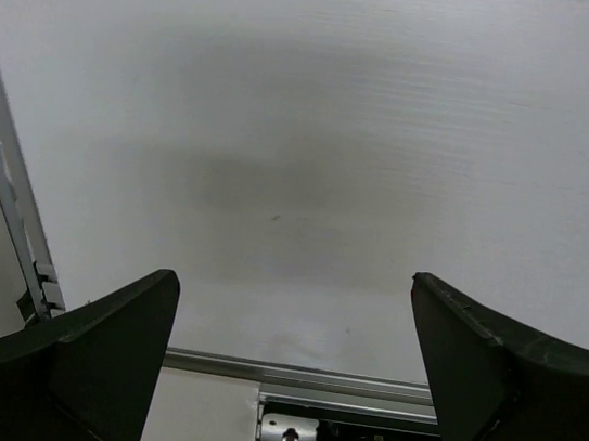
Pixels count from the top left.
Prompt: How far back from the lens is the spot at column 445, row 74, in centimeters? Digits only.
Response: 20.6

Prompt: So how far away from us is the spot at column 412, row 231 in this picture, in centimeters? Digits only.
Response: 25.5

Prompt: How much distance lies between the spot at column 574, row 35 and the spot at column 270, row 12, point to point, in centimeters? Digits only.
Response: 13.9

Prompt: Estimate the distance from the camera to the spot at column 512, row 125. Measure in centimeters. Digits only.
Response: 21.4

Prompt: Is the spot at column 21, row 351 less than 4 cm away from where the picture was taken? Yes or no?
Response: no

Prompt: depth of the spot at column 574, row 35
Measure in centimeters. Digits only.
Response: 19.0

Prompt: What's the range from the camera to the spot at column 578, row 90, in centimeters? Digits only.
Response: 20.2

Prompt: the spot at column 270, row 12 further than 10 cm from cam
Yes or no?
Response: yes

